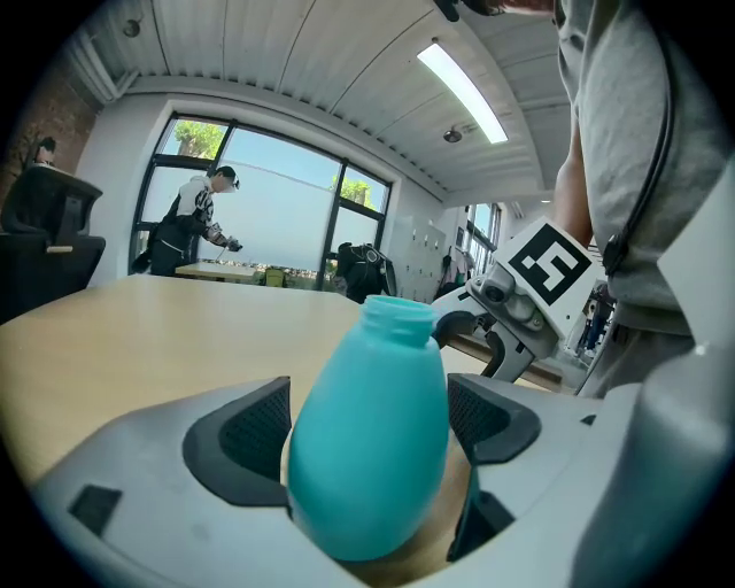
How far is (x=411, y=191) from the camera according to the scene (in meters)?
2.831

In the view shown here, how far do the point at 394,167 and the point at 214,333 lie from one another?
3.122m

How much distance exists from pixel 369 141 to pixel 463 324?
9.552 ft

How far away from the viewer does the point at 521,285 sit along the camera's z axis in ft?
0.363

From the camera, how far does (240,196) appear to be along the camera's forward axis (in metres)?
1.712

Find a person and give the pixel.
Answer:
[202,218]

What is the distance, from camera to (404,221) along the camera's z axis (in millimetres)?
2502

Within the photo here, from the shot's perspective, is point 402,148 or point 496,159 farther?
point 402,148

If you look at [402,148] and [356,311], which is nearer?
[356,311]

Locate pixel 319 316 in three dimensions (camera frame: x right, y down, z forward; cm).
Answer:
(-16.3, 7.3, 52.6)

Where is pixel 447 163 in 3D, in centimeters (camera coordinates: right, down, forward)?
(120.3, -207.3, 226.9)

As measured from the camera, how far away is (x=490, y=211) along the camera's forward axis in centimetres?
495.1

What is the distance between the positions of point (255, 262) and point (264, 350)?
7.407ft

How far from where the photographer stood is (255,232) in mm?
1936

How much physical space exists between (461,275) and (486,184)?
1805 millimetres

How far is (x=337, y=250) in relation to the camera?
2.619 meters

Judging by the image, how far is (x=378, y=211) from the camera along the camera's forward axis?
2894mm

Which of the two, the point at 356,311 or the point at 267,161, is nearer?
the point at 356,311
